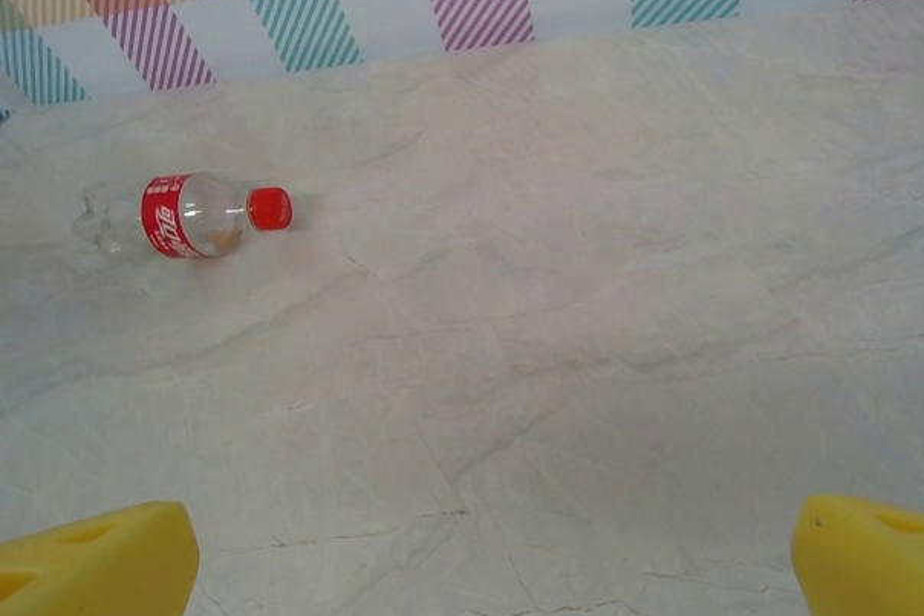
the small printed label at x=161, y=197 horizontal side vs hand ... Left.
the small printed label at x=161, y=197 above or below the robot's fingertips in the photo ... Above.
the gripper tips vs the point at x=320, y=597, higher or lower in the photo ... Higher.
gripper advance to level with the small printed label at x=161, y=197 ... 33.1 centimeters.
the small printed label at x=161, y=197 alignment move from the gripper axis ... Left 22.4 centimeters, down 4.4 centimeters.
